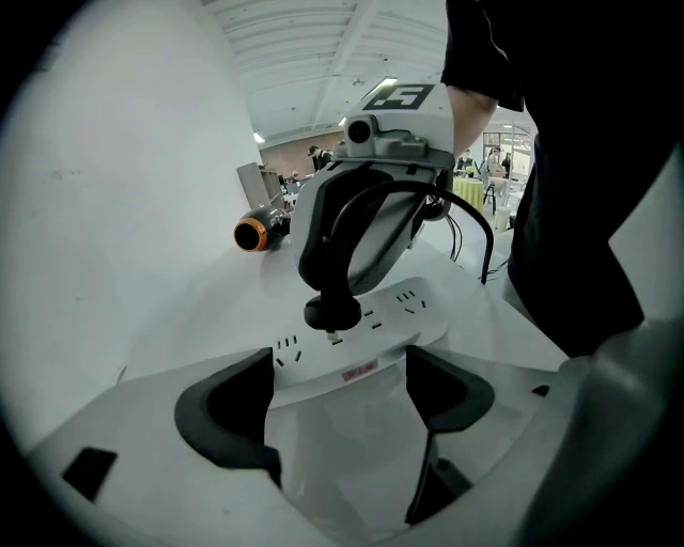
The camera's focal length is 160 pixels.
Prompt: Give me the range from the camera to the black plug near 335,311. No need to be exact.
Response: It's 104 mm away.

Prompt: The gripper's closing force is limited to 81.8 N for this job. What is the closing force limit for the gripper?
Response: The gripper's closing force limit is 81.8 N.

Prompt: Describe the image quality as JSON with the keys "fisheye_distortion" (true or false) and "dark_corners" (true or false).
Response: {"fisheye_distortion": true, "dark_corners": true}

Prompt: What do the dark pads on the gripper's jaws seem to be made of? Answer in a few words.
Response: Black rubber or plastic

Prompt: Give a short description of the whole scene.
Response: A gripper with dark jaws is in front of a white power strip on a white surface, with another grey and black device holding a black cable over it. A person in dark clothes stands on the right. Behind them is a large indoor space with a white ceiling, lights and some people in the distance.

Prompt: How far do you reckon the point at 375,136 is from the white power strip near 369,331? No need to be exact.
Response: Approximately 170 mm.

